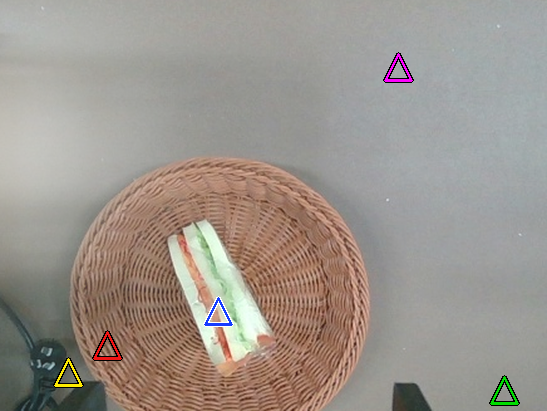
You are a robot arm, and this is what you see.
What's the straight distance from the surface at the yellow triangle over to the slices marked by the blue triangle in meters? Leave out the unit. 0.230
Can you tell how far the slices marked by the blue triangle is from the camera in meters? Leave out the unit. 0.431
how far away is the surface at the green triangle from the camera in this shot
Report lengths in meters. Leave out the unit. 0.536
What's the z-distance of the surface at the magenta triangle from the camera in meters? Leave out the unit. 0.501
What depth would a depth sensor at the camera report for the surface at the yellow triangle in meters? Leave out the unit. 0.539
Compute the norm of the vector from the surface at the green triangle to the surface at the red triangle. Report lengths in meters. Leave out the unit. 0.443
